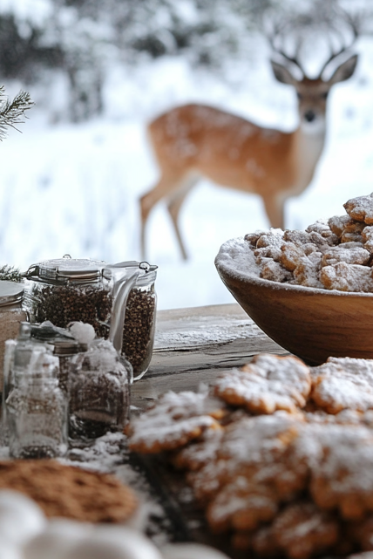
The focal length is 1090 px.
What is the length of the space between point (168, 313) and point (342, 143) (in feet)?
12.9

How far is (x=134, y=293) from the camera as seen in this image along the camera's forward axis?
1114mm

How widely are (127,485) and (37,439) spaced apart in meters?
0.09

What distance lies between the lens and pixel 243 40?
16.7 ft

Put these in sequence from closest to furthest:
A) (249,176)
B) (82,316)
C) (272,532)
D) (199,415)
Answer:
(272,532) < (199,415) < (82,316) < (249,176)

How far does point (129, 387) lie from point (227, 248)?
28 cm

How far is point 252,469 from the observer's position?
2.48ft

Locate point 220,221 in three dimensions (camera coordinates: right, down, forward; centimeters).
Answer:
(15, -26, 488)

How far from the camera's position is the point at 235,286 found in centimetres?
113

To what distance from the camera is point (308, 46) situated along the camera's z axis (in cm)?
515

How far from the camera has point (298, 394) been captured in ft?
2.96

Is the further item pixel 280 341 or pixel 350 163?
pixel 350 163

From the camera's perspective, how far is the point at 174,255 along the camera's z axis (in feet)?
15.6

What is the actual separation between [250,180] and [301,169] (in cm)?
22

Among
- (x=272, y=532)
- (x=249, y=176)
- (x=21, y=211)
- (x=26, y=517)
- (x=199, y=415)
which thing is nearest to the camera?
(x=26, y=517)

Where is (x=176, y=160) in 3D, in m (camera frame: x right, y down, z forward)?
(-0.04, -0.45, 4.05)

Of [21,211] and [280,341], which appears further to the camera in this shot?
[21,211]

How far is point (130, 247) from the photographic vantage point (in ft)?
16.0

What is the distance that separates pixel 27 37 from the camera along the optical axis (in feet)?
16.0

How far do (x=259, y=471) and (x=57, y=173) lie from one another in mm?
4338

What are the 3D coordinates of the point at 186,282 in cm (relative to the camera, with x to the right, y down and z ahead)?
(0, 1, 454)

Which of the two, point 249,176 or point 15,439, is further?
point 249,176

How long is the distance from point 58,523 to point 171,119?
347cm
